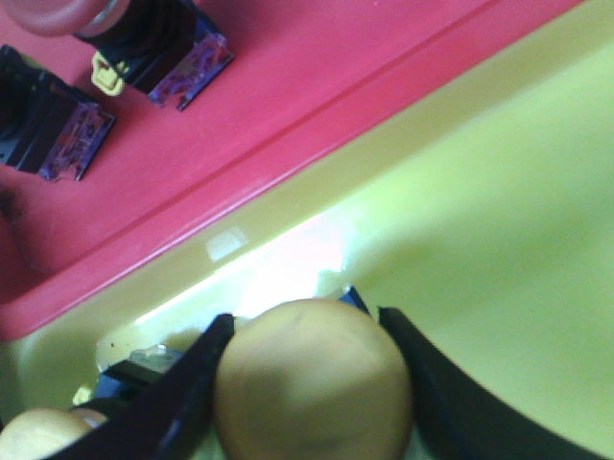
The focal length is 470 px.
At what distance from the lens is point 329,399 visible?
8.5 cm

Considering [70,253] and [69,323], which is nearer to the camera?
[69,323]

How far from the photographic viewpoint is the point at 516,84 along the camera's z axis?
6.72 inches

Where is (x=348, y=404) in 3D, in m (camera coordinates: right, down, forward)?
(0.007, 0.033, 0.084)

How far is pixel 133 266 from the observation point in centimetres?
17.3

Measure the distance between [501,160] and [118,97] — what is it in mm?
163

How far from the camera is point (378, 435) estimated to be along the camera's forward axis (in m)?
0.08

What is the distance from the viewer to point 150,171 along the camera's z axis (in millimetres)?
207

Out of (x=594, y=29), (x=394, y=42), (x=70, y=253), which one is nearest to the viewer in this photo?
(x=594, y=29)

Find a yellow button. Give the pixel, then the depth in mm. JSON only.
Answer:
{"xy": [313, 383], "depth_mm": 86}

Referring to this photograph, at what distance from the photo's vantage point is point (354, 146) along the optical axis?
167 millimetres

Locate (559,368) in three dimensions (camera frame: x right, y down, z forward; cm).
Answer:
(8.8, 5.3, 16.8)

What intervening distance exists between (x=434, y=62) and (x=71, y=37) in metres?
0.16

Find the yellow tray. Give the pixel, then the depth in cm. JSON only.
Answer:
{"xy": [499, 191], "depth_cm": 17.5}

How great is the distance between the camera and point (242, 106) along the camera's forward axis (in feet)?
0.65

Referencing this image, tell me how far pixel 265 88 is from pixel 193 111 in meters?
0.03

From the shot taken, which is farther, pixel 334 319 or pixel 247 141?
pixel 247 141

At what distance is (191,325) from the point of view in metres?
0.20

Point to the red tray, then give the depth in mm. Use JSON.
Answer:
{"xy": [317, 86], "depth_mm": 192}

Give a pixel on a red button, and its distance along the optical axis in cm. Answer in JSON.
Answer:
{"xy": [144, 38], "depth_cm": 15.9}

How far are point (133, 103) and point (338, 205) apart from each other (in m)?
0.10
